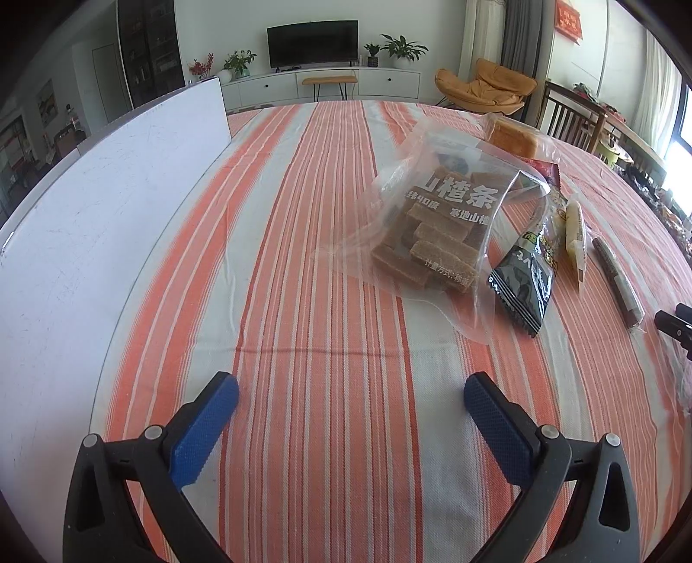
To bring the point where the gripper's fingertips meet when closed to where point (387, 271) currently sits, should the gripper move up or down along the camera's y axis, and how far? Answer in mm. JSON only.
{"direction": "up", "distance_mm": 49}

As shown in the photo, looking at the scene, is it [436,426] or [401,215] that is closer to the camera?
[436,426]

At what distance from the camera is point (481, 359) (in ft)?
0.386

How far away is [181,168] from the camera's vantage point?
18.9 cm

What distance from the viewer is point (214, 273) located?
5.97 inches

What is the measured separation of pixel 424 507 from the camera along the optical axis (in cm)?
7.9

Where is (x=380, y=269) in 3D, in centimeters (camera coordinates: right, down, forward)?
(1.8, -1.6, 15.2)

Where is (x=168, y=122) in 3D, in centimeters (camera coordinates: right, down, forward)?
(-15.5, -15.0, 15.1)

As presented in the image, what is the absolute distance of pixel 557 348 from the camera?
0.386 ft

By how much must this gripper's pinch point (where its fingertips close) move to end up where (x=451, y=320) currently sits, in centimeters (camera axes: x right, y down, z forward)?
(5.4, -2.3, 0.1)

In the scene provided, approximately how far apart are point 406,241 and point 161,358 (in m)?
0.151

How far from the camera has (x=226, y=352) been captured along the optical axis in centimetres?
12.1

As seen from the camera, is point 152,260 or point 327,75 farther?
point 327,75

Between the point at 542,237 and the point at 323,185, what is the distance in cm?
17.5

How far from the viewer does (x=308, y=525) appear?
7.5 centimetres

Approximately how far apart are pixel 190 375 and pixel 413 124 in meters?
0.391

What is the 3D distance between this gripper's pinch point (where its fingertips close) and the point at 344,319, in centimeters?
2.4

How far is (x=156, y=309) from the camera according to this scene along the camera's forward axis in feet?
0.444

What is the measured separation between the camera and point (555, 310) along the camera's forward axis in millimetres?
134

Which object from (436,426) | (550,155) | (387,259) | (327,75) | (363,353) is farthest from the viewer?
(327,75)

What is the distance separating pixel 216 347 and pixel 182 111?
0.731 ft

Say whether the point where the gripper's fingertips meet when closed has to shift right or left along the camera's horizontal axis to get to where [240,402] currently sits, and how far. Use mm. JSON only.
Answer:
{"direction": "left", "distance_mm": 49}

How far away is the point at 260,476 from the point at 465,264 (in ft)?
0.450

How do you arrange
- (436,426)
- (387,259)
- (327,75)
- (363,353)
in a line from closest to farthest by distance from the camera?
(436,426) < (363,353) < (387,259) < (327,75)

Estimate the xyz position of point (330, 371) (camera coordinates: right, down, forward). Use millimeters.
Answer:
(-8, 33, 116)

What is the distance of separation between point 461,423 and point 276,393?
0.083 metres

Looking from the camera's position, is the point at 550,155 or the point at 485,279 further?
the point at 550,155
